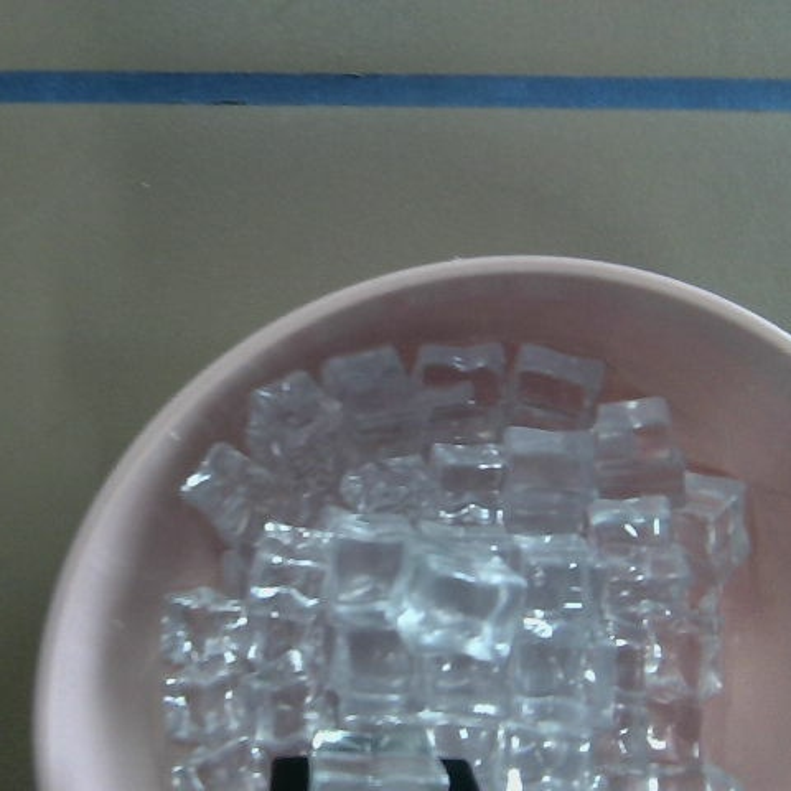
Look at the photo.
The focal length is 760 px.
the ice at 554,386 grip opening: 23 millimeters
